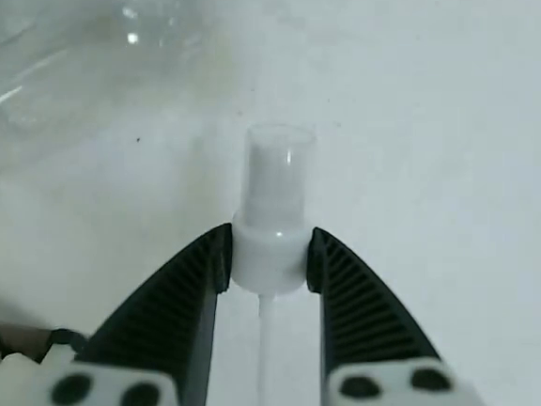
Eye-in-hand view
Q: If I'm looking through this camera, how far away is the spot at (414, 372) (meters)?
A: 0.078
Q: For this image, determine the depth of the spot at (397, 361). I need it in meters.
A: 0.082
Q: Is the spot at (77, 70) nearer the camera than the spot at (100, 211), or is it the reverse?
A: spot at (77, 70)
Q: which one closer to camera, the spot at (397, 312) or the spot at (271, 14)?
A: spot at (397, 312)
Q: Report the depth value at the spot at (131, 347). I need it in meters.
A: 0.087
